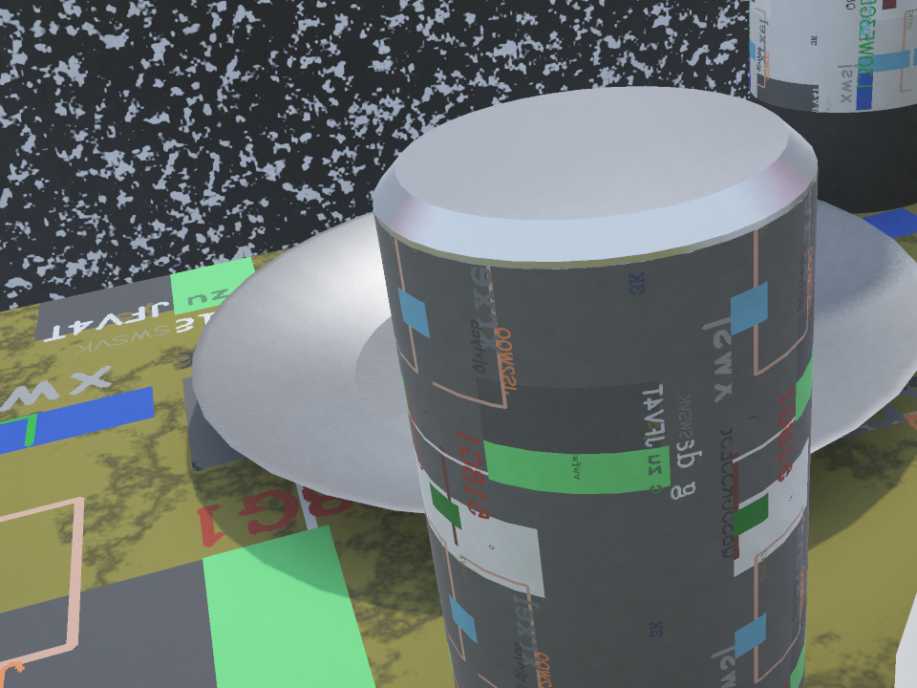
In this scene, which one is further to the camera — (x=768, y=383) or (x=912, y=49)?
(x=912, y=49)

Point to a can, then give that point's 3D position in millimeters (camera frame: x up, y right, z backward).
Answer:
(610, 384), at (-5, 20, -150)

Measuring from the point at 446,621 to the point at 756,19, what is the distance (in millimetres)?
308

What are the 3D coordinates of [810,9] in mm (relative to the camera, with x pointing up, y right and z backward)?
(120, 126, -402)

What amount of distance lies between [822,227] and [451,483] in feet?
0.817

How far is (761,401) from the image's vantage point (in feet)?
0.520

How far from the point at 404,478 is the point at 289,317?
11.2 cm

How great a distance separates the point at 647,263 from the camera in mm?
141

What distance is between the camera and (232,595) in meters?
0.277

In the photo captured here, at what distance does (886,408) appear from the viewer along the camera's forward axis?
313 mm

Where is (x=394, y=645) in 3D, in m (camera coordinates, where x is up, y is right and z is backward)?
(-0.068, -0.015, -0.255)

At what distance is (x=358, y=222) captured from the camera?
1.415 feet

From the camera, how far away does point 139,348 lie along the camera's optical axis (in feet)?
1.330

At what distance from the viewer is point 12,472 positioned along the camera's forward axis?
34.1cm

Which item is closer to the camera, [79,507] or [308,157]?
[79,507]

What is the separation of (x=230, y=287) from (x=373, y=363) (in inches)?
4.10

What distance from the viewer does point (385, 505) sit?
26.7 cm

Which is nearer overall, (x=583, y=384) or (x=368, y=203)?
(x=583, y=384)
